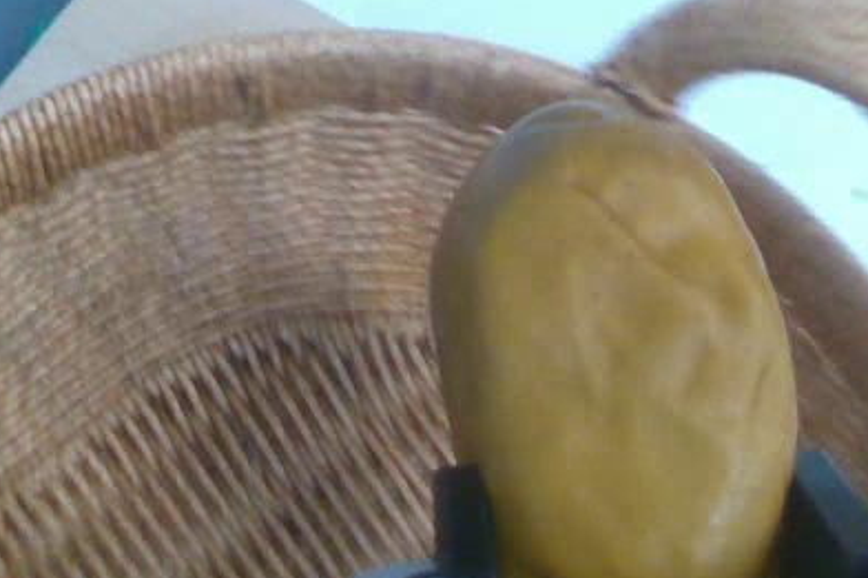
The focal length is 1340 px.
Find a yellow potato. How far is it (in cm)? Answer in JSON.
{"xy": [612, 379], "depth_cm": 16.4}
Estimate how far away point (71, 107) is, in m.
0.28
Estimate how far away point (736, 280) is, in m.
0.17
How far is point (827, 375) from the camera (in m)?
0.30
